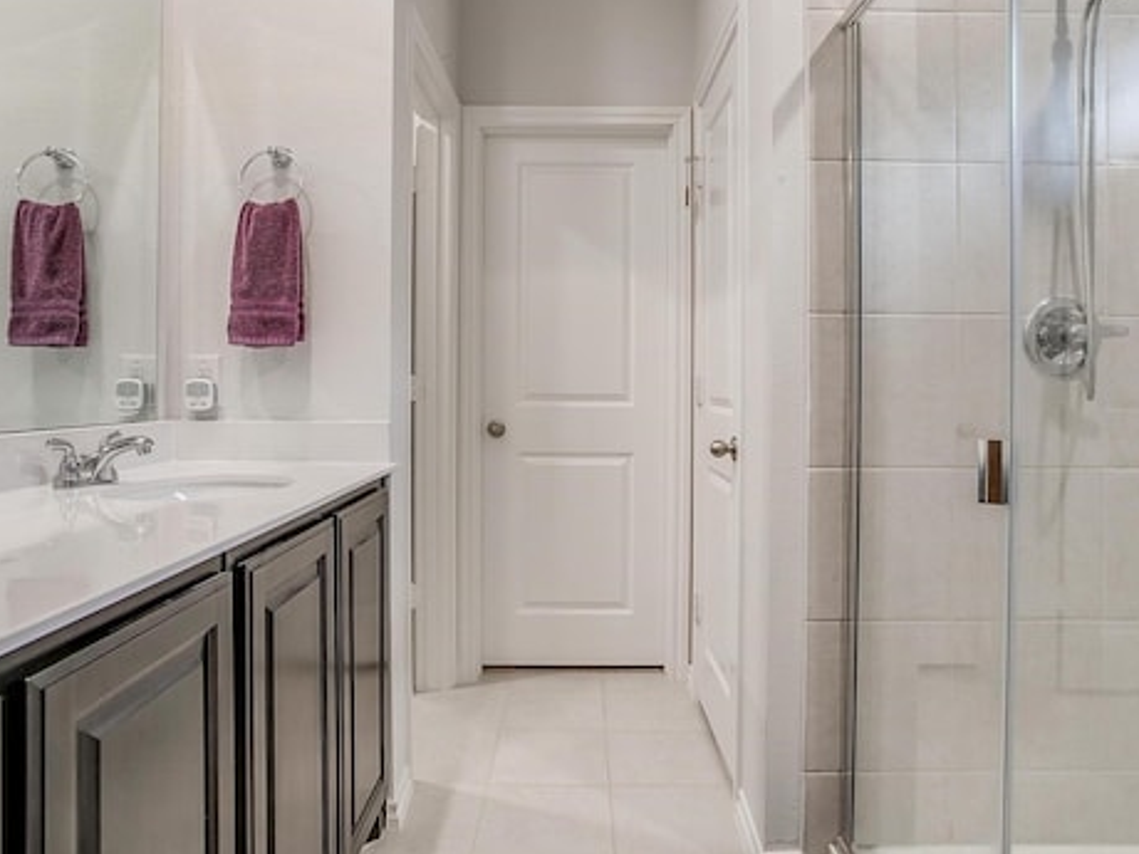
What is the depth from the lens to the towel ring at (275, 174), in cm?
171.1
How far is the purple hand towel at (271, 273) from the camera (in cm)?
165.2
